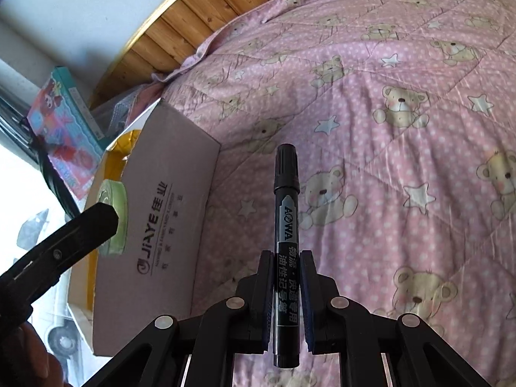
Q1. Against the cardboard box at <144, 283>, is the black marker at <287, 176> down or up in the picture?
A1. Up

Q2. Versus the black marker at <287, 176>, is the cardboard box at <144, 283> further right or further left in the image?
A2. Left

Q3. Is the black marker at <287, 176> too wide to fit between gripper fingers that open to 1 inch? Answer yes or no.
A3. No

